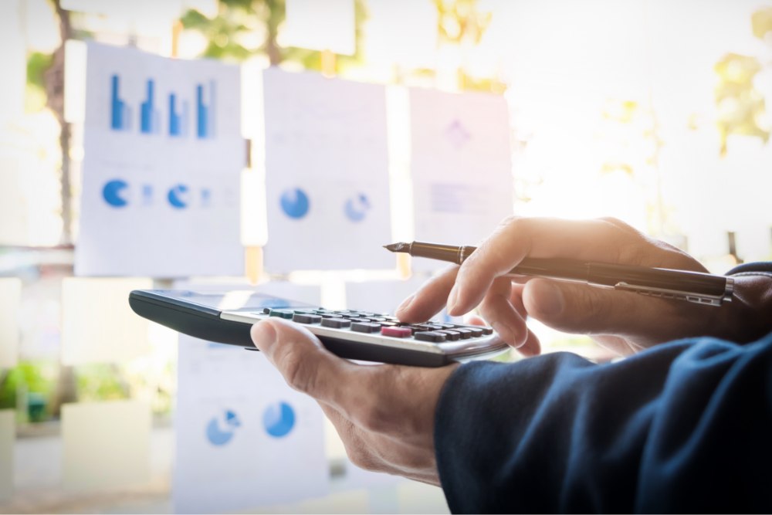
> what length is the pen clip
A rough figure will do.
5 cm
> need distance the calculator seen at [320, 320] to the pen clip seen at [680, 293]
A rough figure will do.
15 cm
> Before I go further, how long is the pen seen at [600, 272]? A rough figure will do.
14 cm
